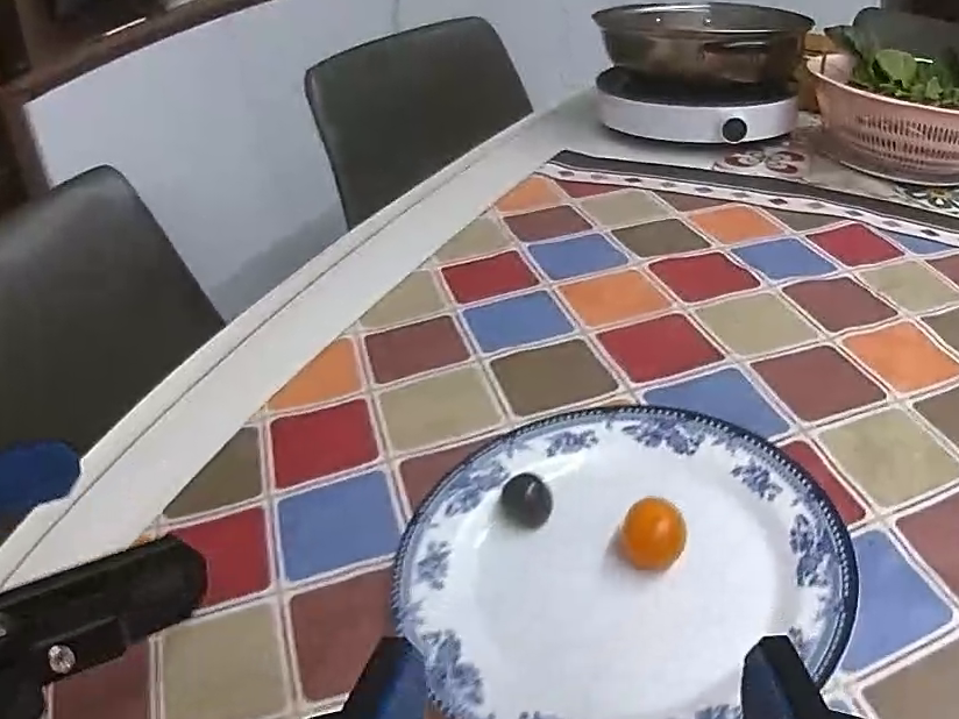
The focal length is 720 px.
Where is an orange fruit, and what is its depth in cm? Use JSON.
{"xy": [653, 538], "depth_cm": 33.1}
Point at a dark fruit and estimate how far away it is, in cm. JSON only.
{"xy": [524, 495], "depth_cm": 36.0}
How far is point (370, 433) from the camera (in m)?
0.434
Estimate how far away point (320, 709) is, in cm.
29.8
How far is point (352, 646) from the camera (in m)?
0.323
